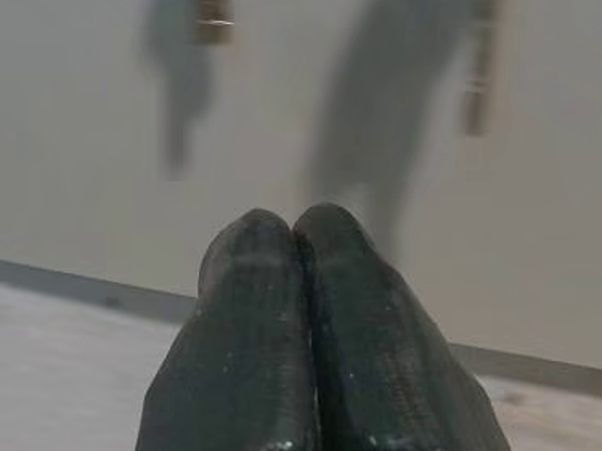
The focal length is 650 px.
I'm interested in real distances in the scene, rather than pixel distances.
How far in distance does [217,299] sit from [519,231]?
0.103 m

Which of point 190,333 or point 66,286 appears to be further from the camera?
point 66,286

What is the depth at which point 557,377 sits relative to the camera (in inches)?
6.69

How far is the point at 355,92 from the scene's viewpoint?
0.500 ft

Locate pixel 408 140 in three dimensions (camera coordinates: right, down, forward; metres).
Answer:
(0.025, -0.020, 0.154)

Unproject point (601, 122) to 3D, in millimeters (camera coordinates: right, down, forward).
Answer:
(64, -22, 144)

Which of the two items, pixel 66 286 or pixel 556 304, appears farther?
pixel 66 286

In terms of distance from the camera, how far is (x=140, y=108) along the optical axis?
0.164 metres

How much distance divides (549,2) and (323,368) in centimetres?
10.5

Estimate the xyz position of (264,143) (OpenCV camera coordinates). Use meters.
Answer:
(-0.010, -0.021, 0.161)

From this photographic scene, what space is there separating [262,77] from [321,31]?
1.8 cm

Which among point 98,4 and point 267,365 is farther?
point 98,4

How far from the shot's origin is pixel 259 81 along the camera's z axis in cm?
15.5

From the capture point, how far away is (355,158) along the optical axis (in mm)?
158

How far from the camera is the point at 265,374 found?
0.063 metres

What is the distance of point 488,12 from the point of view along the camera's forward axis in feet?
0.461

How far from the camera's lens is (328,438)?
0.063 metres

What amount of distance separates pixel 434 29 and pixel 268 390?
106mm

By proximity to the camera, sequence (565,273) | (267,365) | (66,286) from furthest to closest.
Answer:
(66,286) → (565,273) → (267,365)

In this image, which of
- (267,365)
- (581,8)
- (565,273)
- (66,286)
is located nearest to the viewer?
(267,365)

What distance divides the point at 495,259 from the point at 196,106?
0.082 m

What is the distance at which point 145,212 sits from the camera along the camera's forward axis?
0.175 meters

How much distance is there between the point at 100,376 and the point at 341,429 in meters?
0.156
